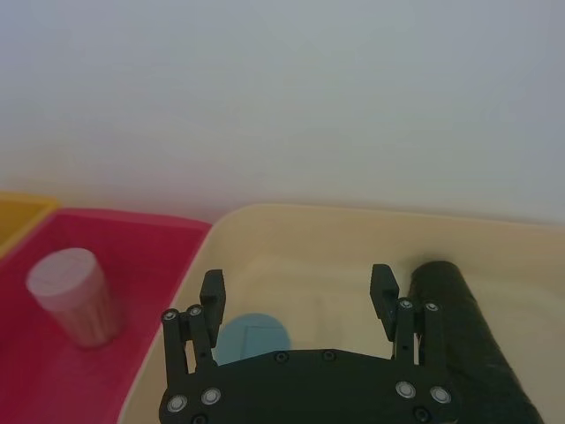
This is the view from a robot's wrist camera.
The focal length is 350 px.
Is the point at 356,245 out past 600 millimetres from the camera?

No.

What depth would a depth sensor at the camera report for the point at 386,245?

324 millimetres.

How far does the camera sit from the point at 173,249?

345 millimetres.

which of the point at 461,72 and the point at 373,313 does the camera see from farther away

The point at 373,313.

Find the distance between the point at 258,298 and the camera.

340 millimetres.

